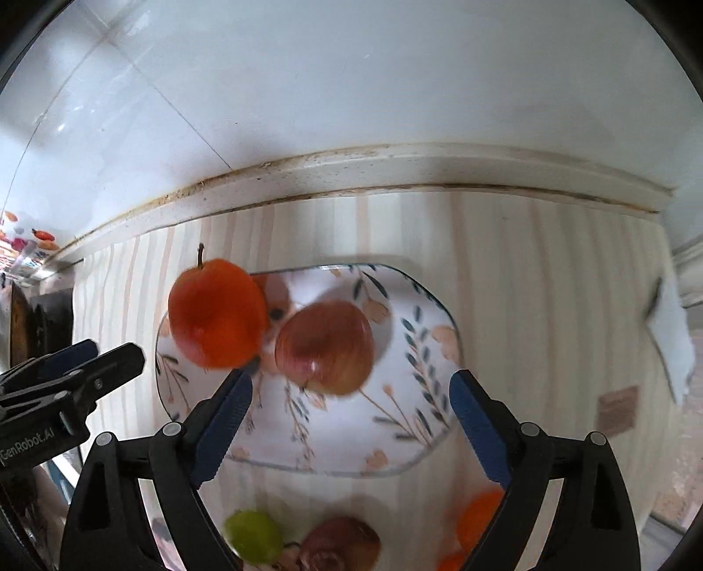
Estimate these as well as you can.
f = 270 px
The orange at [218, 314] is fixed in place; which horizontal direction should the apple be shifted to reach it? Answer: left
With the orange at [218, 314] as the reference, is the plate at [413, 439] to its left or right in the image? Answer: right
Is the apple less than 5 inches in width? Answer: yep
